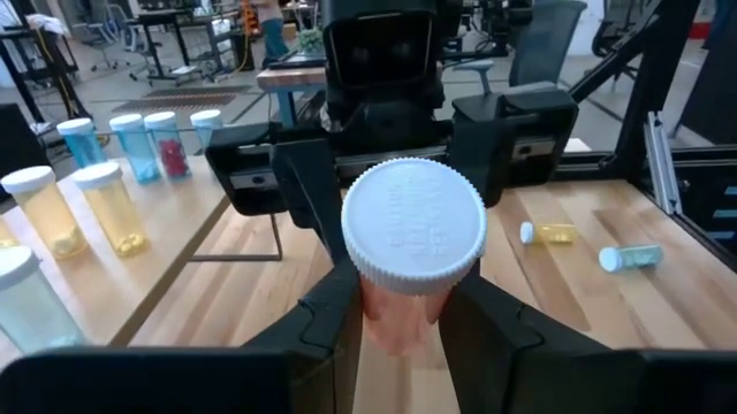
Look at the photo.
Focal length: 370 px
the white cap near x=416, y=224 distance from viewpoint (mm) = 67
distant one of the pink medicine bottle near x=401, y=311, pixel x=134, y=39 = pixel x=134, y=39
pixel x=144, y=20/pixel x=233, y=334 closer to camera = pixel x=233, y=334
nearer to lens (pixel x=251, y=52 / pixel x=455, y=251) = pixel x=455, y=251
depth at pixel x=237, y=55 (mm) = 5392
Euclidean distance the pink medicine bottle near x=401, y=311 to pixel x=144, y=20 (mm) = 6337
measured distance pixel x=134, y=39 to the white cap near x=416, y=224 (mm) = 6415
